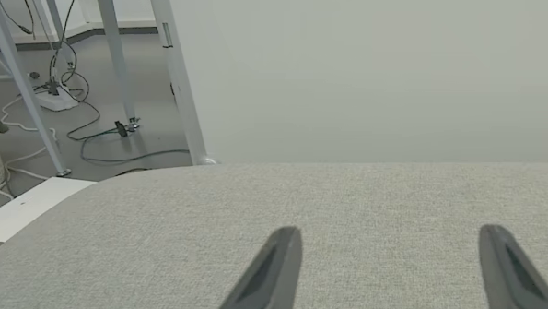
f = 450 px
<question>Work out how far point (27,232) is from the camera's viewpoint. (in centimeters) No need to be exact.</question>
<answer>45 centimeters from the camera.</answer>
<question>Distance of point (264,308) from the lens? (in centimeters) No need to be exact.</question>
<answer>Somewhere near 8 centimeters.</answer>
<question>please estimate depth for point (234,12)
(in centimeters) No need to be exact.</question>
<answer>About 67 centimeters.</answer>
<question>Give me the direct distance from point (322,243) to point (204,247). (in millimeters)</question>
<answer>approx 89 millimeters</answer>
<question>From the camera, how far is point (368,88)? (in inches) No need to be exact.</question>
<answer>Its depth is about 26 inches.</answer>
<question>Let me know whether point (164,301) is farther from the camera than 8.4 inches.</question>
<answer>Yes.</answer>
